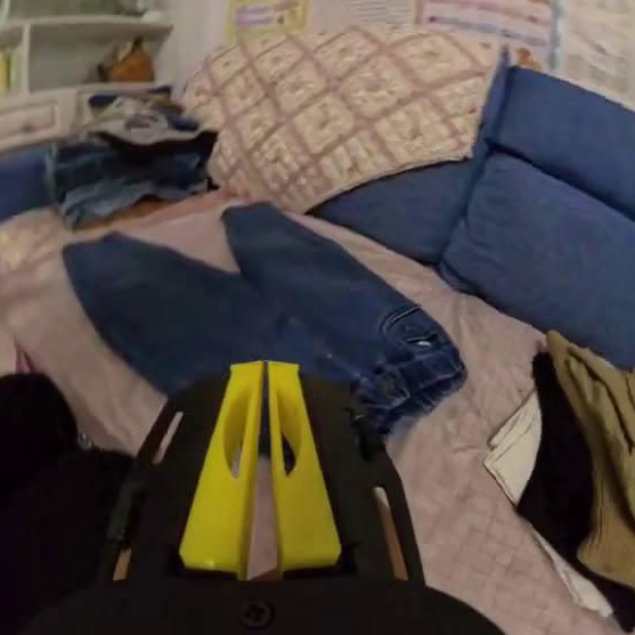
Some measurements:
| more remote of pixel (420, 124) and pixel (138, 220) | Pixel (138, 220) |
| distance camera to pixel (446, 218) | 1096 mm |
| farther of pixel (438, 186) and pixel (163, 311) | Pixel (438, 186) |
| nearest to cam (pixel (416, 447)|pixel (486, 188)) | Pixel (416, 447) |
